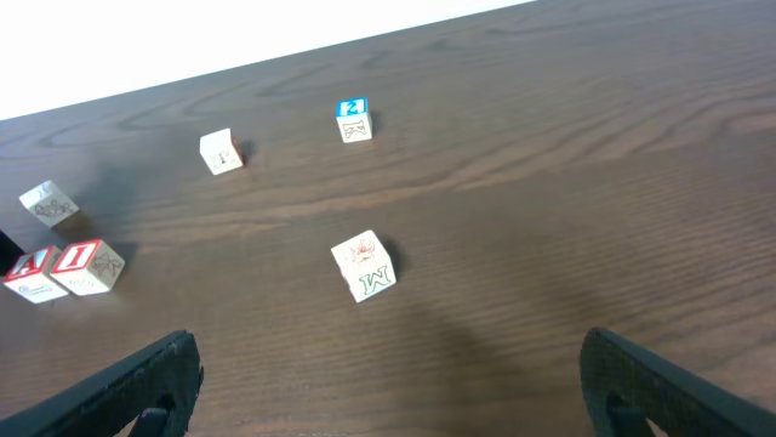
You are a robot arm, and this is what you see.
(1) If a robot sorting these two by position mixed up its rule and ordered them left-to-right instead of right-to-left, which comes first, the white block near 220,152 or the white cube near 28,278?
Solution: the white cube
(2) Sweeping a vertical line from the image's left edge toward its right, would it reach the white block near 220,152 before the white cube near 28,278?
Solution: no
